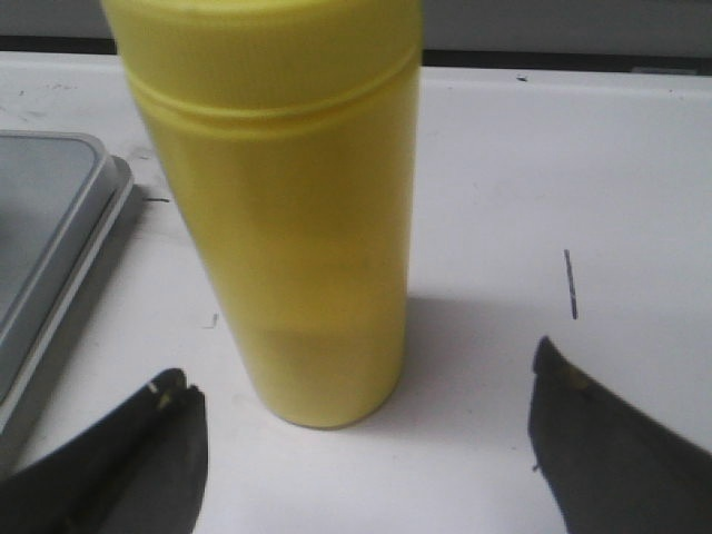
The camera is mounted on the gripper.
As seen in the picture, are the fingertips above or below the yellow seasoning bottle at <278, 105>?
below
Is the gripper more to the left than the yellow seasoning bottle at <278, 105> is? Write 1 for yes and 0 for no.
0
